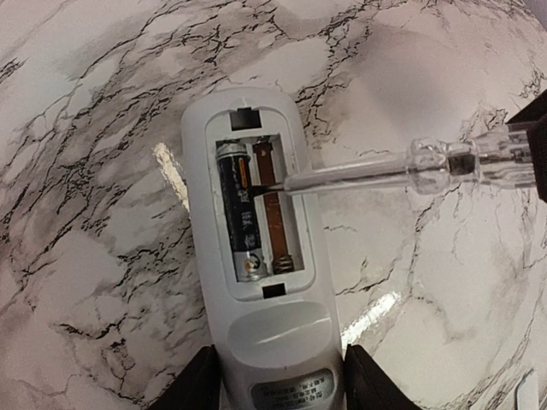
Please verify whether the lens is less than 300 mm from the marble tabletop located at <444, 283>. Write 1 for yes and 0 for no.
1
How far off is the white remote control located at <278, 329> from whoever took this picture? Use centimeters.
8.2 cm, roughly.
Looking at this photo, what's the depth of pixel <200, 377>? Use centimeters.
That's 7.2 cm.
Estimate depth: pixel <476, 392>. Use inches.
Roughly 4.6 in from the viewpoint.
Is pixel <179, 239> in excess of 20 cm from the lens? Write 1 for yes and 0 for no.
0
